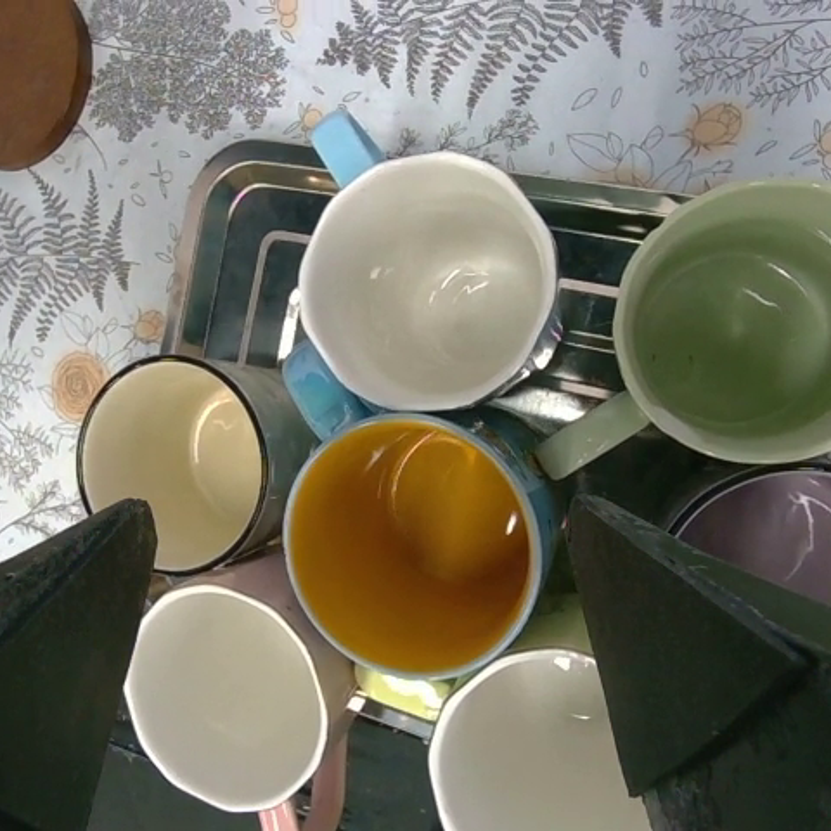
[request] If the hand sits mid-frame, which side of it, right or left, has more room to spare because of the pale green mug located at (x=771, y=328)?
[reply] left
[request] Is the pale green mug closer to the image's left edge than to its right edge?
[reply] no
